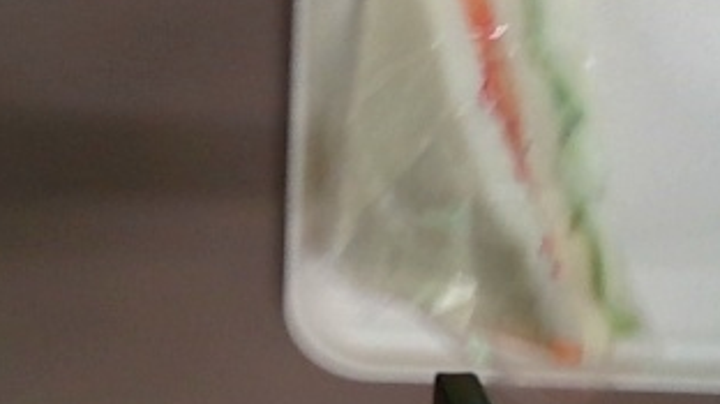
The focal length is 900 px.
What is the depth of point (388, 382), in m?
0.359
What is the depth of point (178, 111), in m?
0.319
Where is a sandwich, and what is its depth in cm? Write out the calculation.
Position in the image: (471, 181)
Edge pixels: (343, 135), (584, 94)
Span in the image = √((584 − 343)² + (135 − 94)²) = 244 px
True span ≈ 8.5 cm
Distance = focal length × true span ÷ span in the image = 900 × 8.5 ÷ 244 = 31.4 cm
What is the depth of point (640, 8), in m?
0.299
